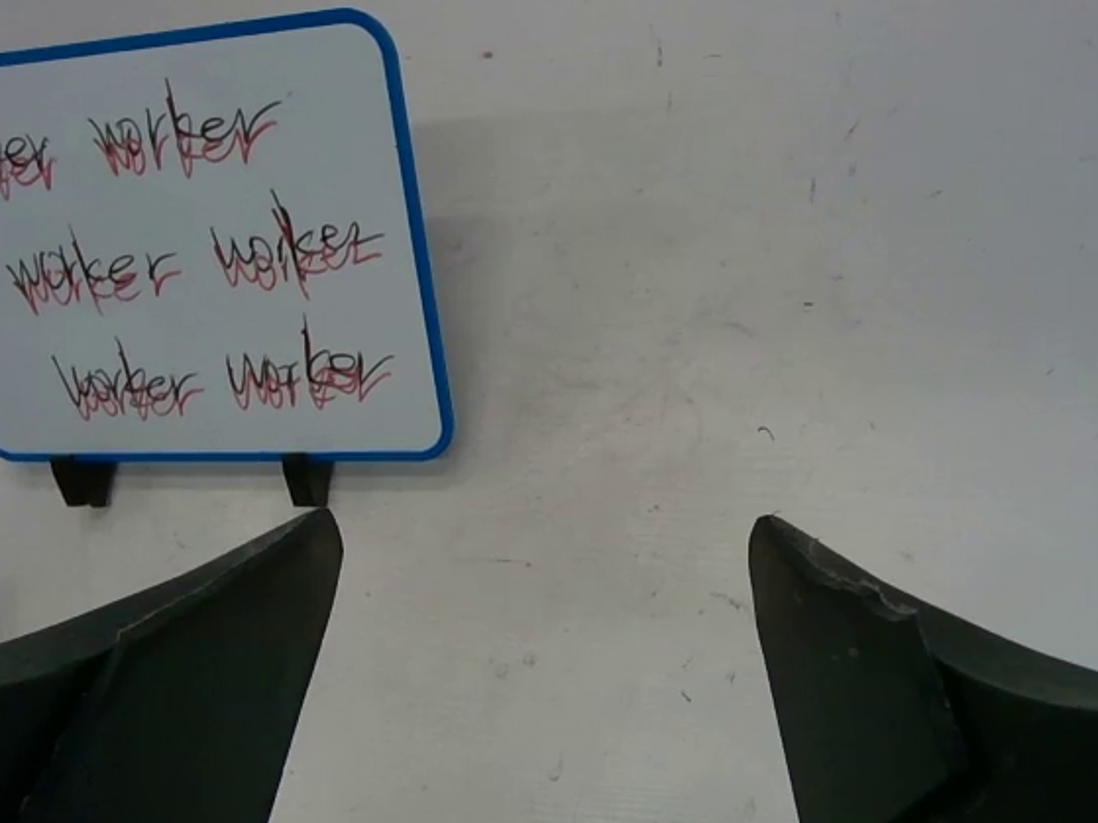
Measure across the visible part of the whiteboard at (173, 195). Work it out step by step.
Actual size ≈ 20.9 cm
Edge pixels: (153, 33), (207, 456)
Apparent size = √((207 − 153)² + (456 − 33)²) = 426 px
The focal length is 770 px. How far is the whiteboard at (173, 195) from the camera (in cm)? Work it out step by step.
Depth = focal length × actual size / apparent size = 770 × 20.9 / 426 = 37.8 cm
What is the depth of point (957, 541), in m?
0.366
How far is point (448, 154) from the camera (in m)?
0.481
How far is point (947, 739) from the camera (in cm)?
7.3
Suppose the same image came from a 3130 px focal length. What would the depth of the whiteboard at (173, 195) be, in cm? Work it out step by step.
Depth = focal length × actual size / apparent size = 3130 × 20.9 / 426 = 153.6 cm
